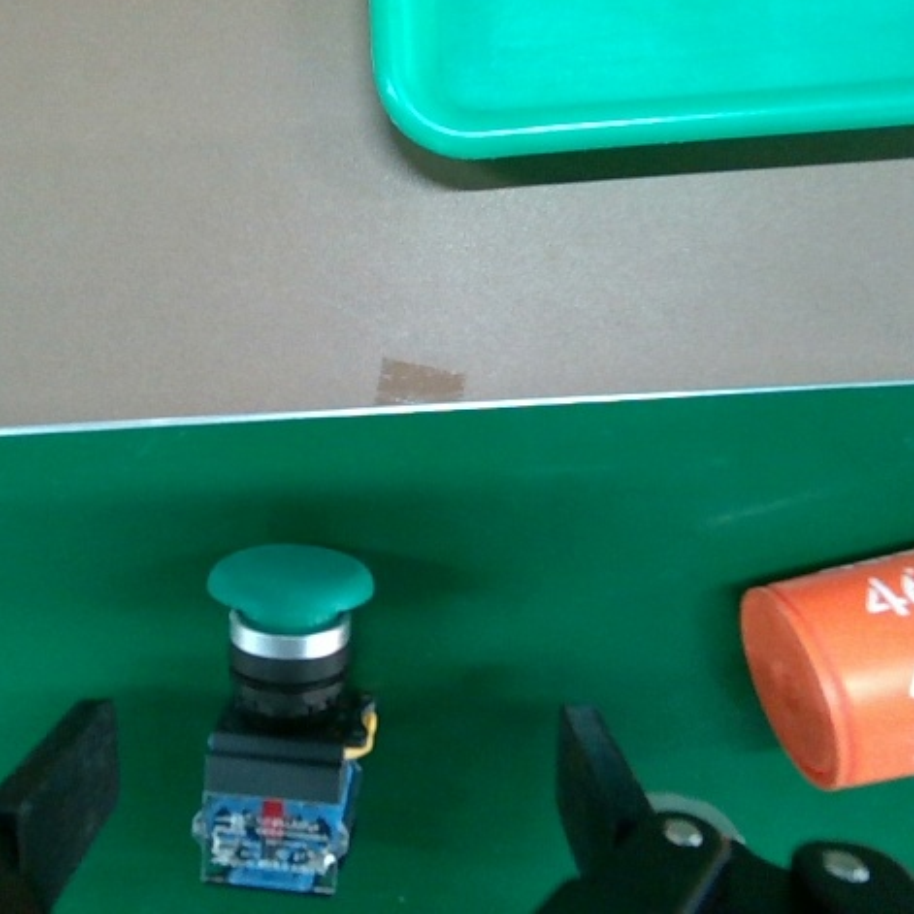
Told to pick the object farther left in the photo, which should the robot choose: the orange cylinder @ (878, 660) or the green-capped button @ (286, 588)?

The green-capped button

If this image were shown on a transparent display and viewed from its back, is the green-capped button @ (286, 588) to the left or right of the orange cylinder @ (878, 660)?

Right

